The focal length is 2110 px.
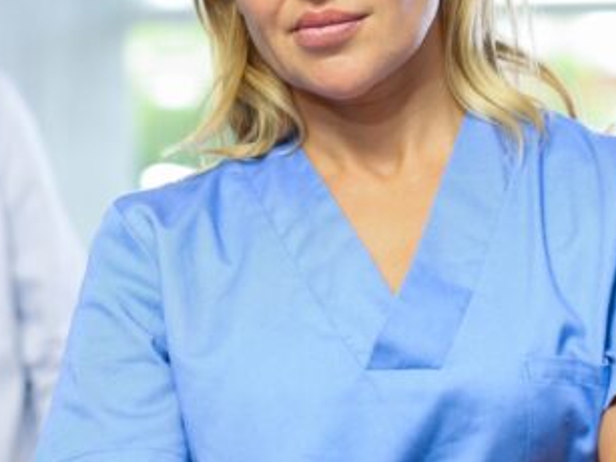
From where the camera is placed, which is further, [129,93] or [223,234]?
[129,93]

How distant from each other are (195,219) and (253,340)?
0.34 feet

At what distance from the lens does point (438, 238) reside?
1204 mm

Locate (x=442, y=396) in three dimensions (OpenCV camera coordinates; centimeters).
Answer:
(7, 9, 113)

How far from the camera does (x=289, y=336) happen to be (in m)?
1.17

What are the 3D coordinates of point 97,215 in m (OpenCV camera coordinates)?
(-0.67, -0.05, 6.76)

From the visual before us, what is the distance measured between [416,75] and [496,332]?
0.17 m

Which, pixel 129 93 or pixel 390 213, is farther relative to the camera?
pixel 129 93

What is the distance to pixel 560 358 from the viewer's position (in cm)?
113

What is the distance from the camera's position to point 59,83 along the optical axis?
6214mm

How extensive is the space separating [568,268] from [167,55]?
5.81m

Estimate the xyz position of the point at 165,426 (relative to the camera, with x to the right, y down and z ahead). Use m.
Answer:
(-0.08, 0.11, 1.19)

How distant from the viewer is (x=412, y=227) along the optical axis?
48.3 inches

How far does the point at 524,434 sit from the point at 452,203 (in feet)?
0.50

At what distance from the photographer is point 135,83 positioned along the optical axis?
692 centimetres

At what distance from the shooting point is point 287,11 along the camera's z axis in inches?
46.0

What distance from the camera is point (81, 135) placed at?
6.53m

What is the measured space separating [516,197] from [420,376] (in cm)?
13

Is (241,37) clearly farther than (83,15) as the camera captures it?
No

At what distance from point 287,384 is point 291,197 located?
137 millimetres

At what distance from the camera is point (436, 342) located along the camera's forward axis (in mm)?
1155
